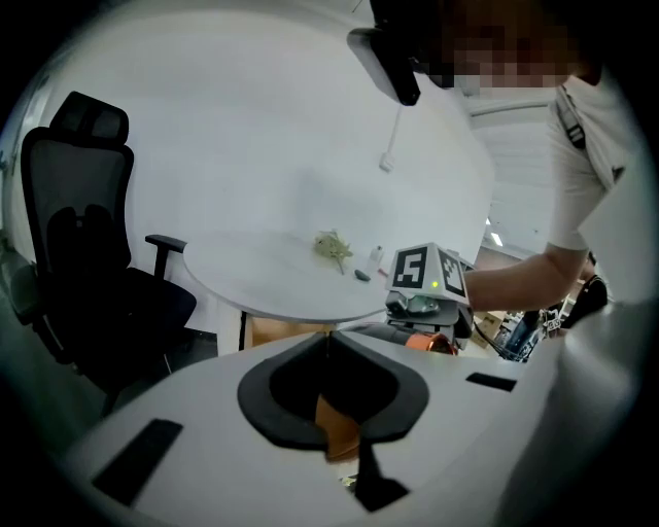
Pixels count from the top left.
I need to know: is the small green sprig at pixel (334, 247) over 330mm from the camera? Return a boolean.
true

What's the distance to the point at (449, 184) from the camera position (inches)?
41.3in

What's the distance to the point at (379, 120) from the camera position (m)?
0.690m

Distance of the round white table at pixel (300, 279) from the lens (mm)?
319mm

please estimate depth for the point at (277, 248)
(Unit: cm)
48.3cm

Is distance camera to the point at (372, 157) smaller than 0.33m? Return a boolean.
false

